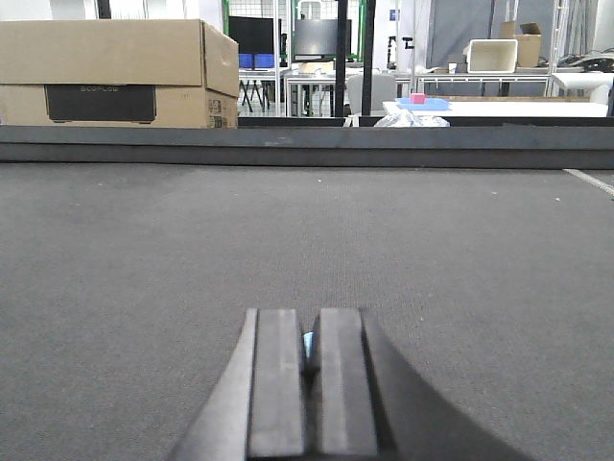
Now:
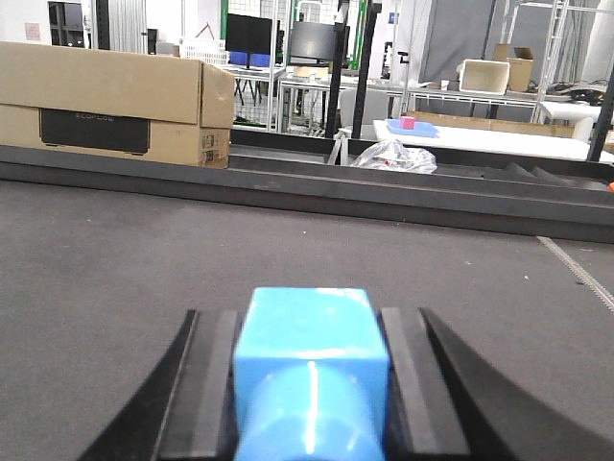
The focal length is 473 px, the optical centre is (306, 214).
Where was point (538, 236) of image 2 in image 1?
[565, 169]
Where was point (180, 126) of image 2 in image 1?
[186, 89]
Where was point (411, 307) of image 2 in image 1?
[437, 229]
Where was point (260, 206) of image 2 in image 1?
[273, 165]
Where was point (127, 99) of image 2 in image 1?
[130, 67]
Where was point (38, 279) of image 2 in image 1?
[50, 229]
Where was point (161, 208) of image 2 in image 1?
[172, 172]
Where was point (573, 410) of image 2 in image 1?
out of view
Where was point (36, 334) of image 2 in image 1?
[48, 268]
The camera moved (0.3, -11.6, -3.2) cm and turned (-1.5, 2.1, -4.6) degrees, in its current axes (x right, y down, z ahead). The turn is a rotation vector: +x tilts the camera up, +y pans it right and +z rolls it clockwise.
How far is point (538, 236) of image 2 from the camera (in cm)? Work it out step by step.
Match in image 1: (565, 169)
Lens distortion: small
Corrected for the turn = (565, 169) rotated by (1.5, -2.1, 4.6) degrees = (547, 177)
Disparity in y = 177 - 236 = -59 px
Pixels from centre = 177 - 214 = -37 px
Depth = (focal length * move down - pixels from centre * move ahead) / disparity = (473 * (-11.6) - (-37) * (-3.2)) / (-59) = (-5486.8 - 118.4) / (-59) = -5605.2 / (-59) = 95.0 cm
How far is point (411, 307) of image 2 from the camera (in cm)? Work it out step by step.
Match in image 1: (437, 229)
Lens distortion: small
Corrected for the turn = (437, 229) rotated by (1.5, -2.1, 4.6) degrees = (417, 226)
Disparity in y = 226 - 307 = -81 px
Pixels from centre = 226 - 214 = 12 px
Depth = (focal length * move down - pixels from centre * move ahead) / disparity = (473 * (-11.6) - 12 * (-3.2)) / (-81) = (-5486.8 - (-38.4)) / (-81) = -5448.4 / (-81) = 67.3 cm
